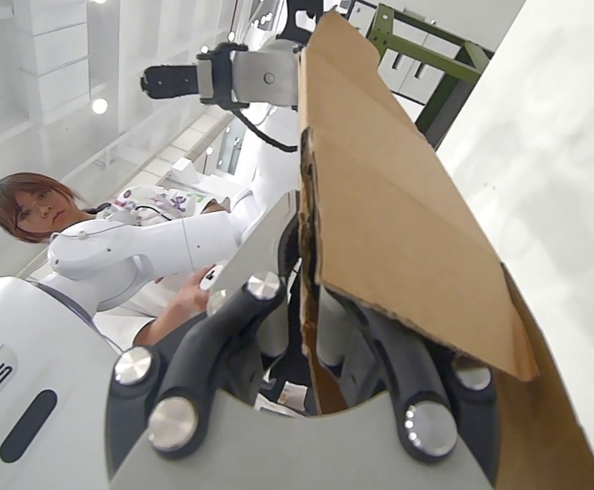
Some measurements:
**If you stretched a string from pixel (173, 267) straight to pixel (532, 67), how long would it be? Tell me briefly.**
As the crow flies, pixel (173, 267) to pixel (532, 67) is 57.7 centimeters.

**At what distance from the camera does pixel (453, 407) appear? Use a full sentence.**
In this image, the depth of pixel (453, 407) is roughly 6.9 centimeters.

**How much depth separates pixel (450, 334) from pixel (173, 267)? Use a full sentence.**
The distance from the camera to pixel (173, 267) minus the distance to pixel (450, 334) comes out to 48.3 centimeters.

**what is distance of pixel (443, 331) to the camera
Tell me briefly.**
The camera depth at pixel (443, 331) is 8.0 centimeters.

